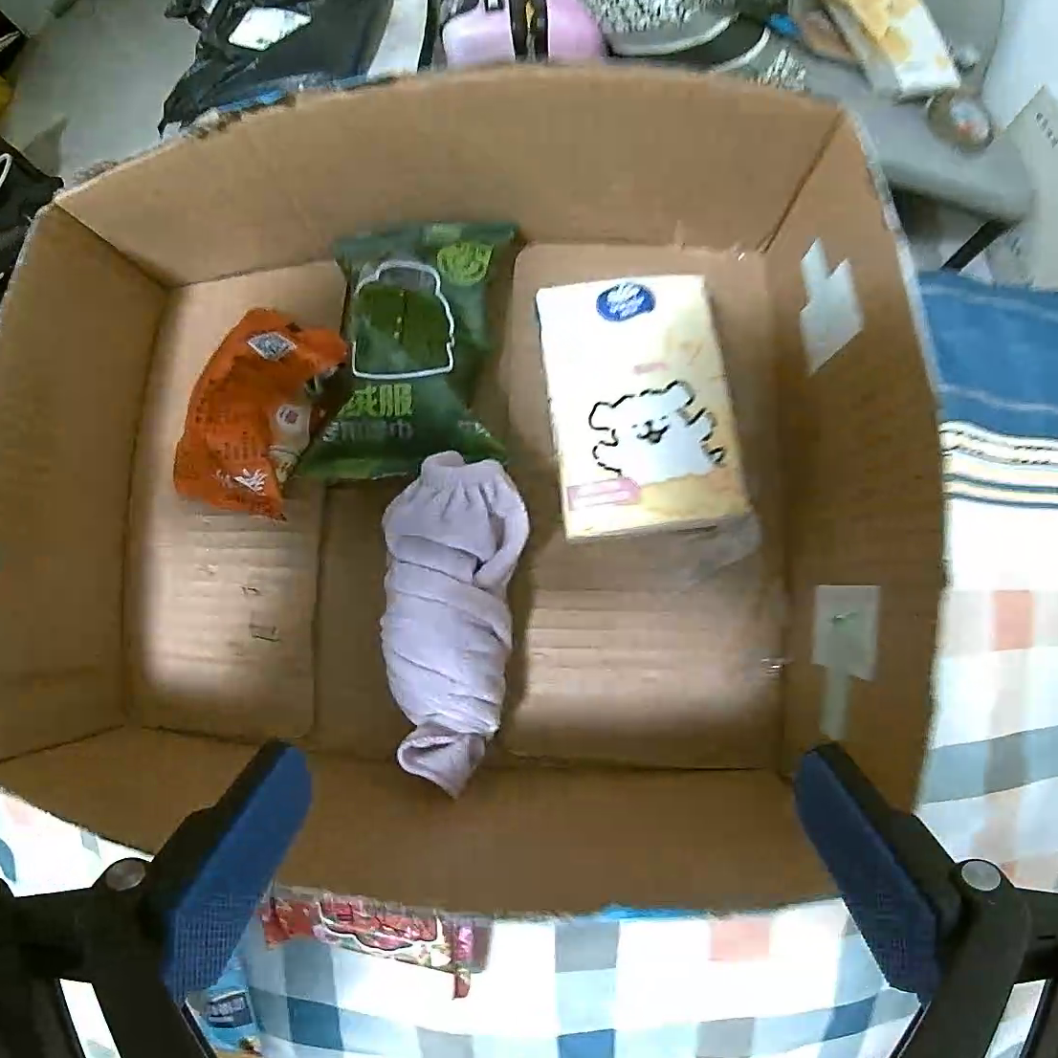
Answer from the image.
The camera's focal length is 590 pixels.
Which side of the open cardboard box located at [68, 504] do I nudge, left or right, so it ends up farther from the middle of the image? Right.
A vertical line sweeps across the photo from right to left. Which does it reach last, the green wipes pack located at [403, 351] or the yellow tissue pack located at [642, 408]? The green wipes pack.
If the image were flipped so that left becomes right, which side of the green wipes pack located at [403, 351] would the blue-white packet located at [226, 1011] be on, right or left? Right.
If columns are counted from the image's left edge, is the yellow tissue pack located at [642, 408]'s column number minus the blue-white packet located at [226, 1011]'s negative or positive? Positive.
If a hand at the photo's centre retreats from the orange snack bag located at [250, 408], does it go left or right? Right.
